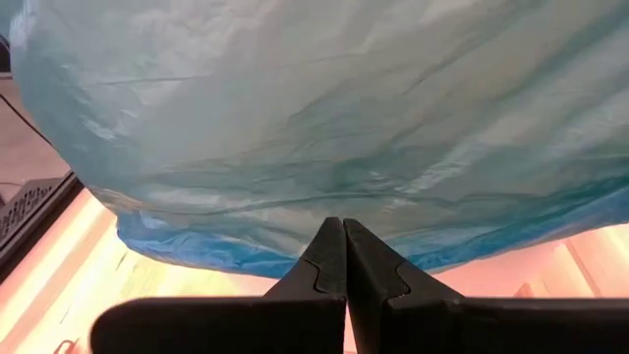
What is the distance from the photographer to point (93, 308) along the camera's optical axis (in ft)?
1.01

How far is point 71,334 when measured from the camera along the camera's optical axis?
0.29 meters

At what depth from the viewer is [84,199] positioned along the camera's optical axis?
42.9 centimetres

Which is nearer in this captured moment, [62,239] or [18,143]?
[62,239]

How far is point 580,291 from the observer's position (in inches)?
10.68

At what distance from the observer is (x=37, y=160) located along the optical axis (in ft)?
6.35

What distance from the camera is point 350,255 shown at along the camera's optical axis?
0.271 feet

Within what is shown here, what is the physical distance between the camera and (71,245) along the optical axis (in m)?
0.37

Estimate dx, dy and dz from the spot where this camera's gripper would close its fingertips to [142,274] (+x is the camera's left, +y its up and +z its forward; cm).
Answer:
(19.4, -8.0, 22.1)

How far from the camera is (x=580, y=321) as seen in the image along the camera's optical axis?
3.6cm

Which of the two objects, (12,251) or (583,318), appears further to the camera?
(12,251)

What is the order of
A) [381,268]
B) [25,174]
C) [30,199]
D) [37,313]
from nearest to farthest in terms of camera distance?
1. [381,268]
2. [37,313]
3. [30,199]
4. [25,174]

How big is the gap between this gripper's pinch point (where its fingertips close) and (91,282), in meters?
0.34

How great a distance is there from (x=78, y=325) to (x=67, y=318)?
1.7 centimetres

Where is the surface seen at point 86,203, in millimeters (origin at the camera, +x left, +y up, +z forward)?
(308, -30, 421)

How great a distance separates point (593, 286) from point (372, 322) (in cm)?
31.2

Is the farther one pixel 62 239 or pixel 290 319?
pixel 62 239

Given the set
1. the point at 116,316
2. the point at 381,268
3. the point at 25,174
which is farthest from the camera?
the point at 25,174

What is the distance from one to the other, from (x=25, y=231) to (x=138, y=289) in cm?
17.9

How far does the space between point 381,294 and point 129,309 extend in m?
0.04

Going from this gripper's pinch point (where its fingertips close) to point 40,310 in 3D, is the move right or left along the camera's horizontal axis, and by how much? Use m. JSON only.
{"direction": "left", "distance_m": 0.285}

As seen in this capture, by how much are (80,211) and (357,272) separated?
18.18 inches

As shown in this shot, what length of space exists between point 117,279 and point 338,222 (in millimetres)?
327

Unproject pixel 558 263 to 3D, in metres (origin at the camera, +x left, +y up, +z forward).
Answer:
(-0.224, -0.077, 0.291)

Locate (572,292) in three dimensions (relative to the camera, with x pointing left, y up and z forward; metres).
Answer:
(-0.220, -0.097, 0.271)

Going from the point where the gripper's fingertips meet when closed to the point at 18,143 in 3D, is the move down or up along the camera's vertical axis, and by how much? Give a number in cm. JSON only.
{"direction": "up", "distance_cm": 26.8}

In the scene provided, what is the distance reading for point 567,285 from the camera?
10.86 inches
